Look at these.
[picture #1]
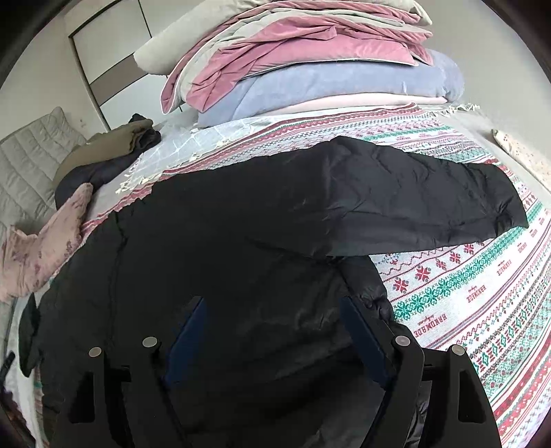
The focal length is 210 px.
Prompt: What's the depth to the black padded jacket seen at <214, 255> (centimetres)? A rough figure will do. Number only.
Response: 22

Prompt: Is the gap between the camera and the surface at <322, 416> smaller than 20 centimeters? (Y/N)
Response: Y

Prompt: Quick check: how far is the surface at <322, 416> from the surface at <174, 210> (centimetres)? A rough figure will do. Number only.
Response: 32

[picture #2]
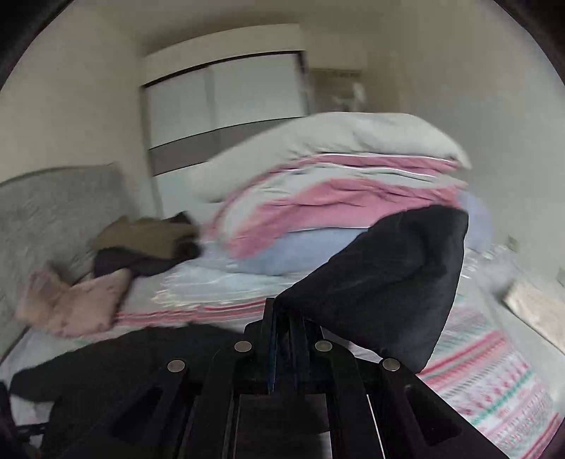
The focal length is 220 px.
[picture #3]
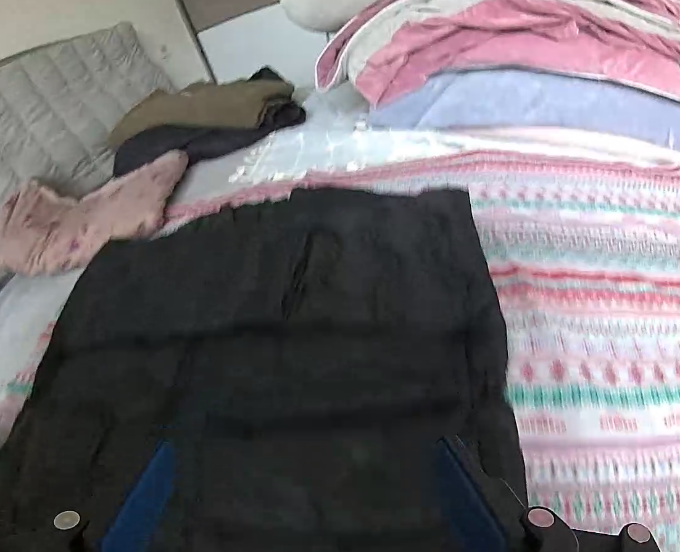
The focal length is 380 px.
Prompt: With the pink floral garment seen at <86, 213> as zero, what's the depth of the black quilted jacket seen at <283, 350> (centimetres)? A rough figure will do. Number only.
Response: -39

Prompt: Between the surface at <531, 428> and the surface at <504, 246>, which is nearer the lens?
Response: surface at <531, 428>

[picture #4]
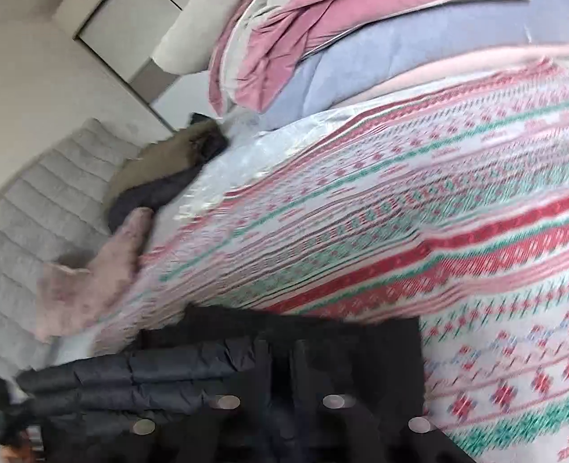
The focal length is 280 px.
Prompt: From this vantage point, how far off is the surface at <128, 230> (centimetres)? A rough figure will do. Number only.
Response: 75

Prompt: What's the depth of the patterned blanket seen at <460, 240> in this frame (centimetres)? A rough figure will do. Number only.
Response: 20

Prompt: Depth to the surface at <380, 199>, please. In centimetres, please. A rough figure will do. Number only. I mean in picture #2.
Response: 55

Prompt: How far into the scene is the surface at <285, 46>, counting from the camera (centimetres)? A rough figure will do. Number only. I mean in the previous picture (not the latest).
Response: 193

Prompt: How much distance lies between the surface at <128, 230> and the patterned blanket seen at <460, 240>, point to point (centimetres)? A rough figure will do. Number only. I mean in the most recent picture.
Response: 84

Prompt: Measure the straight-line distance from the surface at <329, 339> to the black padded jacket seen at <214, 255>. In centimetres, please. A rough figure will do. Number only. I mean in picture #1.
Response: 14

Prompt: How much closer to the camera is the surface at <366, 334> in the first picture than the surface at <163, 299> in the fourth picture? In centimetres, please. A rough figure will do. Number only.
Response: 37

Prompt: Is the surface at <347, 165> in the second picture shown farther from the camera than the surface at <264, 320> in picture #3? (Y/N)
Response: Y

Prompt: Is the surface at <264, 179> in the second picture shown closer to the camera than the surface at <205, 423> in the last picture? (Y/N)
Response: N

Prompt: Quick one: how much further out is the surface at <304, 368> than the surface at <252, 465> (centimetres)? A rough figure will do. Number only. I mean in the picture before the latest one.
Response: 7

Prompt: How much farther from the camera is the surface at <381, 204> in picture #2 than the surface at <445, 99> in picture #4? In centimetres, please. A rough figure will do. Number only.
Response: 21

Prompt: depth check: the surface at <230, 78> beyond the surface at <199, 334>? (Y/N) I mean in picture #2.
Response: Y

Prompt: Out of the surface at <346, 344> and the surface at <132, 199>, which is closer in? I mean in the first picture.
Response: surface at <346, 344>

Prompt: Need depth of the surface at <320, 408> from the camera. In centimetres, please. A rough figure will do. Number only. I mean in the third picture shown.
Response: 30

